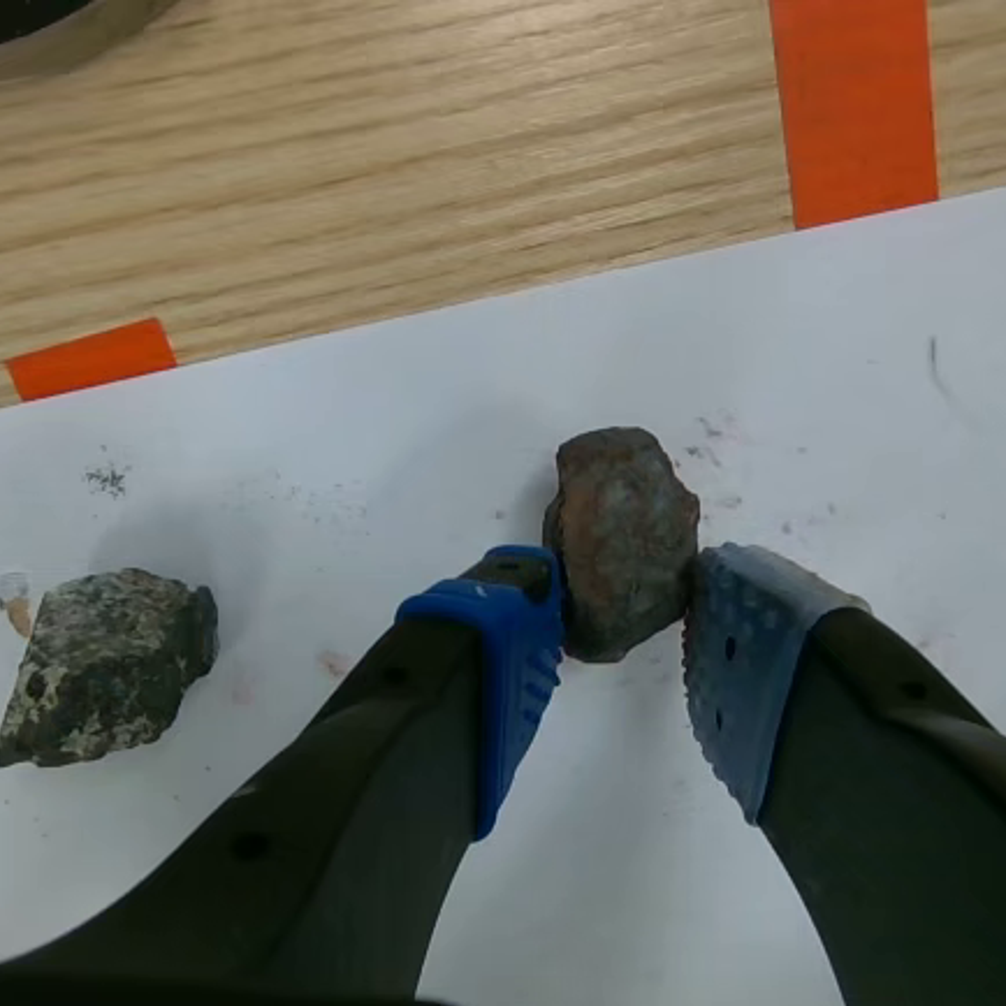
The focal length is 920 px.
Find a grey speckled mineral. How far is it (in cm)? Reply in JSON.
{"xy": [105, 664], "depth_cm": 10.2}
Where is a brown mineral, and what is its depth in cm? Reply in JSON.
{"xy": [624, 541], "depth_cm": 12.8}
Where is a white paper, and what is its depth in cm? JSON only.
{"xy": [979, 464], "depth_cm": 13.1}
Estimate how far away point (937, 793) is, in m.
0.083
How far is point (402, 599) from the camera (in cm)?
12.6
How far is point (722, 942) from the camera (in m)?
0.150
